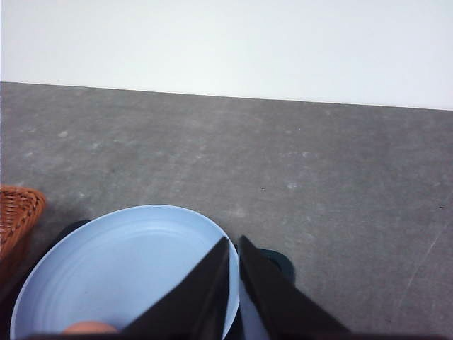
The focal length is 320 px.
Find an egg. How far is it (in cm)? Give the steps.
Pixel: (85, 327)
Endpoints: (67, 327), (112, 326)
Size in pixels = √((112 - 67)² + (327 - 326)²) = 45 px
Physical size ≈ 3.8 cm
Distance from the camera = focal length · physical size / size in pixels = 320 · 3.8 / 45 = 27.0 cm
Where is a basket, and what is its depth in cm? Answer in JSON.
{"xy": [23, 205], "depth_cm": 35.1}
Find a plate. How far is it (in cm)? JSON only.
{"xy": [114, 267], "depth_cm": 33.4}
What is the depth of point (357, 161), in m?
0.491
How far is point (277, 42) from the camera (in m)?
0.613
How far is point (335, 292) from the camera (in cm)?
31.7
